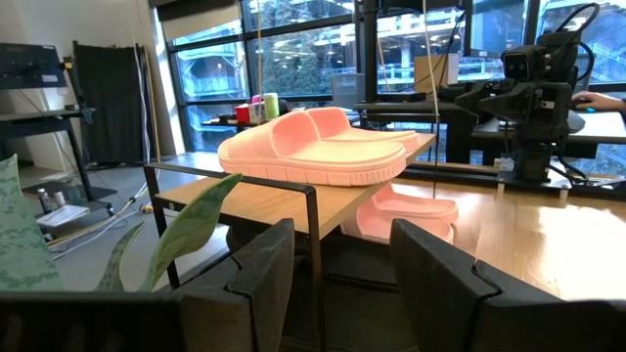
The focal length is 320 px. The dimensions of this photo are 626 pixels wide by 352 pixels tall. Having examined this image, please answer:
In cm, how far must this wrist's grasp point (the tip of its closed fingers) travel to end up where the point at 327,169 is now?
20.7

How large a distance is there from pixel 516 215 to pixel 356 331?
40.1 cm

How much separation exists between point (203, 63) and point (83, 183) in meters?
2.094

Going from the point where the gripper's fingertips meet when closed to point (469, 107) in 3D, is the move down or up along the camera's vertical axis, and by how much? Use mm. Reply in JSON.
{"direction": "up", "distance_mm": 146}

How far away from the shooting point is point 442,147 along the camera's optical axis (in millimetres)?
1081

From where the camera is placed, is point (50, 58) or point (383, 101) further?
point (50, 58)

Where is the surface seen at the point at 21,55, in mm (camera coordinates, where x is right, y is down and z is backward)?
(-2475, -1043, -2640)

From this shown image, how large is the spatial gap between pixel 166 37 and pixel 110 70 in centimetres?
86.2

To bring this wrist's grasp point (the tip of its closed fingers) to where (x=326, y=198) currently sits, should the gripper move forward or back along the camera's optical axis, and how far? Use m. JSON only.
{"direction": "forward", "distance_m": 0.180}

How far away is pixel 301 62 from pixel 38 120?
2610 mm

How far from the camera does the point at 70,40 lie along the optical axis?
370.7 cm

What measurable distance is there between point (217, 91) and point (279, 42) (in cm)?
111.2

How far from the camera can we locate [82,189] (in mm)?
3190

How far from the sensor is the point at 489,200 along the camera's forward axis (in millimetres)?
623

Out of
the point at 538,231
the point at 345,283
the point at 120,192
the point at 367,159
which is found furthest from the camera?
the point at 120,192

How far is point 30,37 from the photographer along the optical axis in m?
3.518

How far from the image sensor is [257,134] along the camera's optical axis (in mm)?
355

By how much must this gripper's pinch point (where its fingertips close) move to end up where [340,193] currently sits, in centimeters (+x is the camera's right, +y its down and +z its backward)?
(1.4, -0.6, -19.2)

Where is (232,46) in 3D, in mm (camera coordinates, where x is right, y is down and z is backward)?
(-1045, -1667, -3956)

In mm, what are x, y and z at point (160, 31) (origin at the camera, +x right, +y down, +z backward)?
(-2090, -1994, -4242)

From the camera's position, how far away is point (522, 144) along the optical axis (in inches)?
25.54

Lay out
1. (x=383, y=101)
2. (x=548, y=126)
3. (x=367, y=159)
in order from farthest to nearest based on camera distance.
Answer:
(x=383, y=101), (x=548, y=126), (x=367, y=159)

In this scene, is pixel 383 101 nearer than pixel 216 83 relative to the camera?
Yes

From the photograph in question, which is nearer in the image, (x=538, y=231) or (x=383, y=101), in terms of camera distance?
(x=538, y=231)

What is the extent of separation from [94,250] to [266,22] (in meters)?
2.934

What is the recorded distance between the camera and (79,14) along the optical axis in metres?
3.710

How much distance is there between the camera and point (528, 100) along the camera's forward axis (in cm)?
49.1
